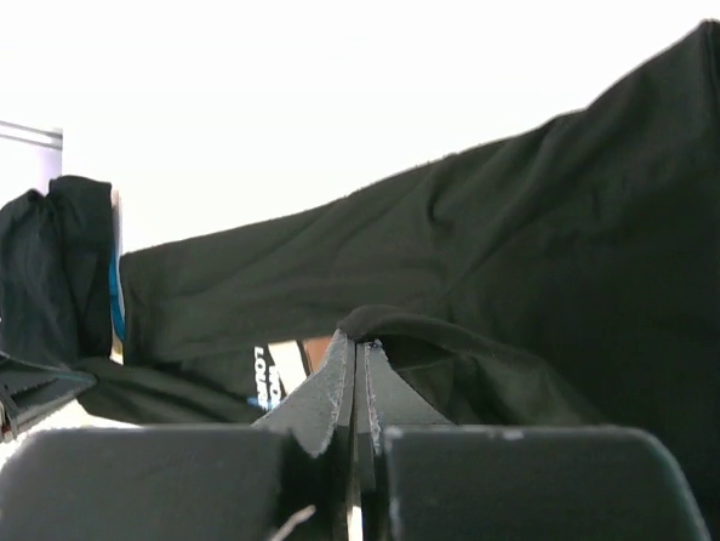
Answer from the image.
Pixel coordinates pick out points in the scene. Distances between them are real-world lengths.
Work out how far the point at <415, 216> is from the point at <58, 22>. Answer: roughly 42.5 cm
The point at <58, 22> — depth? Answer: It's roughly 47.0 cm from the lens.
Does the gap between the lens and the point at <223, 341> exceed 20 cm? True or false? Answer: True
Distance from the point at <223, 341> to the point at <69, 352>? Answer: It's about 22.2 cm.
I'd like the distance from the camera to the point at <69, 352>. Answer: Depth: 53.9 cm.
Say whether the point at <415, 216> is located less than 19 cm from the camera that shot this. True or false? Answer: False
